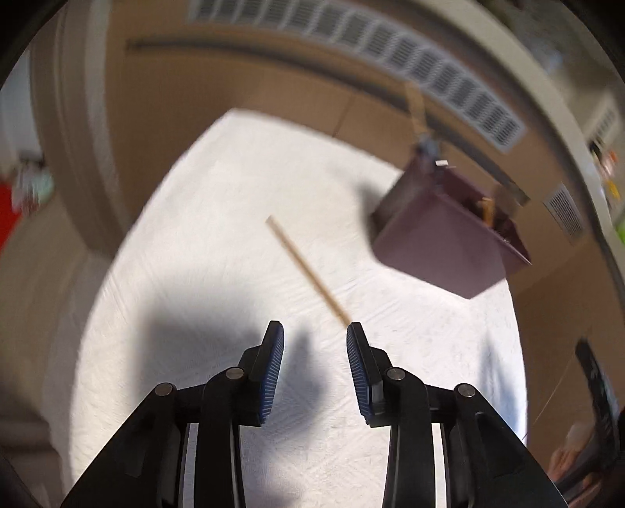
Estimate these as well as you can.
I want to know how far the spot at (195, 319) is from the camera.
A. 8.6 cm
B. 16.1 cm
B
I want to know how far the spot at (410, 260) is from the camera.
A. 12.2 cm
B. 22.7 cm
B
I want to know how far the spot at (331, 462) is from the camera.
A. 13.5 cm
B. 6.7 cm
A
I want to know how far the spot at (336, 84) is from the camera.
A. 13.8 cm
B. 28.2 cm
B
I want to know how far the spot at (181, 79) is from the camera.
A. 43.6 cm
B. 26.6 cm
B
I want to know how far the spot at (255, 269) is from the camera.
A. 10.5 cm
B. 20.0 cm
B
